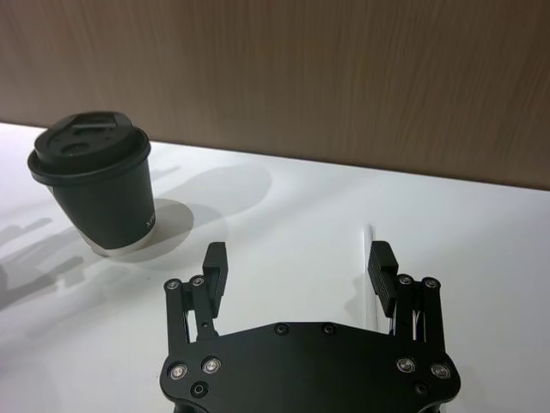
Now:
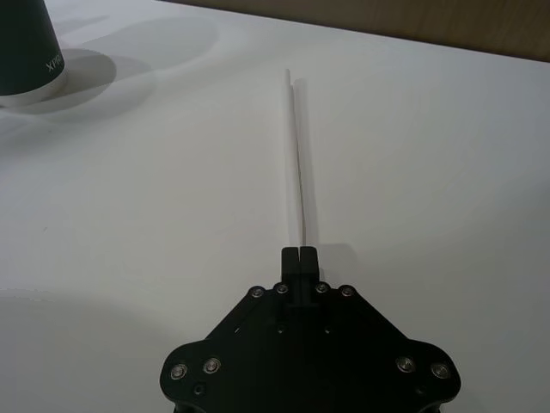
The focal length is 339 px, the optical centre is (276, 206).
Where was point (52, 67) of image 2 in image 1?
[150, 223]
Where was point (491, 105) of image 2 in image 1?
[519, 233]
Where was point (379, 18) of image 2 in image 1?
[407, 160]
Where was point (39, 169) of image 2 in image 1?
[144, 316]
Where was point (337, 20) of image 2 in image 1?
[371, 162]
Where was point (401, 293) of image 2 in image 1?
out of view
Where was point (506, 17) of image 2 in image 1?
[516, 158]
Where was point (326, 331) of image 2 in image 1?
on the gripper
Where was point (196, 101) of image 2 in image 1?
[264, 243]
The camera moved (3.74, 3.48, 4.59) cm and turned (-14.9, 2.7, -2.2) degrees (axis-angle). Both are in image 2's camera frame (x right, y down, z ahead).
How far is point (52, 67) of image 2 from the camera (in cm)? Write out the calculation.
Same point in image 1: (150, 223)
Lens distortion: small
Without the rotation = (150, 223) rotated by (14.9, -2.7, 2.2) degrees = (129, 128)
Parallax in x = 129 - 52 = 77 px
Pixels from centre = 129 - 276 = -147 px
Depth = (focal length * move right - pixels from centre * move ahead) / parallax = (339 * 3.74 - (-147) * 4.59) / 77 = (1267.86 - (-674.73)) / 77 = 1942.59 / 77 = 25.2 cm
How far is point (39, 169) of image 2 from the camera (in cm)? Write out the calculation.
Same point in image 1: (144, 316)
Lens distortion: small
Without the rotation = (144, 316) rotated by (14.9, -2.7, 2.2) degrees = (129, 220)
Parallax in x = 129 - 39 = 90 px
Pixels from centre = 129 - 276 = -147 px
Depth = (focal length * move right - pixels from centre * move ahead) / parallax = (339 * 3.74 - (-147) * 4.59) / 90 = (1267.86 - (-674.73)) / 90 = 1942.59 / 90 = 21.6 cm
